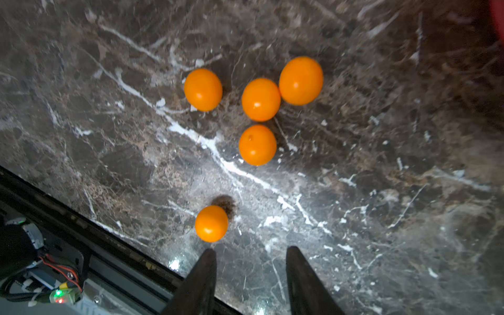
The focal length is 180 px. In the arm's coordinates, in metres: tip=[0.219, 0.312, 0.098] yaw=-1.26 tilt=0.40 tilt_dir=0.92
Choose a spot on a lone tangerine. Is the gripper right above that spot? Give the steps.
Lone tangerine: at (211, 223)
Where the gripper would land: (272, 198)
Error right in the picture ≈ -0.055 m
Error up in the picture ≈ -0.018 m
Picture right, in the arm's axes = (cos(yaw), sin(yaw)) = (cos(-1.26), sin(-1.26)) = (0.306, -0.952)
Picture up, in the arm's axes = (-sin(yaw), cos(yaw)) = (0.952, 0.306)
Move = error right × picture right + error up × picture up = -0.055 × (0.306, -0.952) + (-0.018) × (0.952, 0.306) = (-0.034, 0.047) m
New position = tip + move = (0.219, 0.312) + (-0.034, 0.047) = (0.185, 0.359) m
Length of the move = √((-0.034)² + 0.047²) = 0.058 m
Lined up (within 0.02 m)? 0.058 ≥ 0.02, so no
